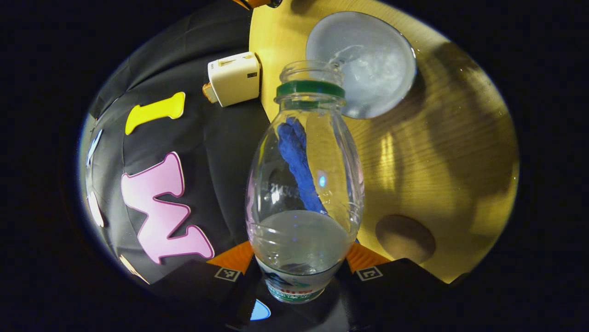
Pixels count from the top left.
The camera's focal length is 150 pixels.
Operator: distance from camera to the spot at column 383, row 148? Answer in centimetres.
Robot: The depth is 12 cm.
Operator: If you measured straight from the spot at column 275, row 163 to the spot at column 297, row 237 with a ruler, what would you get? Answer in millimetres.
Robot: approx 42 mm
